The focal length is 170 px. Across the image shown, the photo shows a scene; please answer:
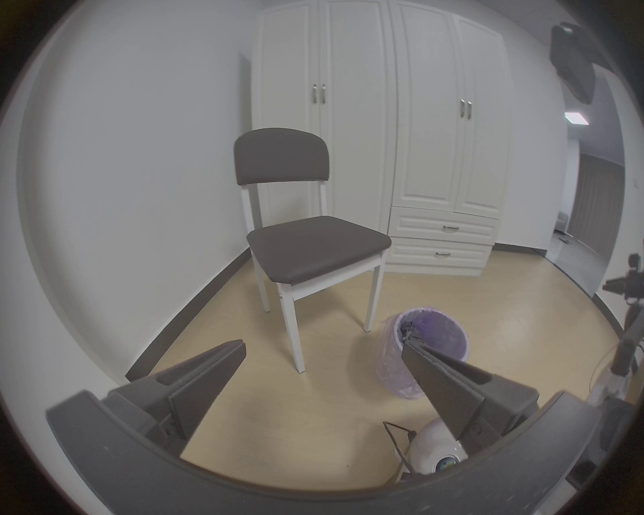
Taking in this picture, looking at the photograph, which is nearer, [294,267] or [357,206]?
[294,267]

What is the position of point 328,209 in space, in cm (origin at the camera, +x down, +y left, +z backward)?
(-29.0, -4.1, -99.1)

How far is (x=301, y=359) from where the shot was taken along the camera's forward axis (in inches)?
20.72

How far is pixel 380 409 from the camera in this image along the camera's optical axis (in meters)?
0.428

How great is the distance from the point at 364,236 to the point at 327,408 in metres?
0.559

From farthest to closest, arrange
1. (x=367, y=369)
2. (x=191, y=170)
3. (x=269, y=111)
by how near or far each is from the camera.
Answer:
(x=269, y=111), (x=191, y=170), (x=367, y=369)

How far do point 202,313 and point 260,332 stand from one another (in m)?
0.377

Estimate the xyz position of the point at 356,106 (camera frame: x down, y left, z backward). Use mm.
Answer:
(-775, -174, -696)

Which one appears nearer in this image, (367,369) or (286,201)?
(367,369)

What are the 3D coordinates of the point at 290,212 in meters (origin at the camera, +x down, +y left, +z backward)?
(-0.285, 0.191, -1.030)

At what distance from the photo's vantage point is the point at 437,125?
66.1cm

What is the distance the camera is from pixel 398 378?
362 millimetres

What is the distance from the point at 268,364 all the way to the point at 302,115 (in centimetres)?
118.1

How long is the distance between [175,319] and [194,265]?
0.954 ft

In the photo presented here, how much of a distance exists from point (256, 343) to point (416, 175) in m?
1.143

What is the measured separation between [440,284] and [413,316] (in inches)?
26.45

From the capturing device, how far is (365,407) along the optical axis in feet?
1.444

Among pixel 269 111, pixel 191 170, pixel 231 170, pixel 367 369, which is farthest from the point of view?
pixel 231 170

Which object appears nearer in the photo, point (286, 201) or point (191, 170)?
point (191, 170)

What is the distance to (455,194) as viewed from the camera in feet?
2.669

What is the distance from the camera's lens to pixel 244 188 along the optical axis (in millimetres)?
566

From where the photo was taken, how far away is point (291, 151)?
58.8 cm

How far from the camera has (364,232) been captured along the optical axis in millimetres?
550
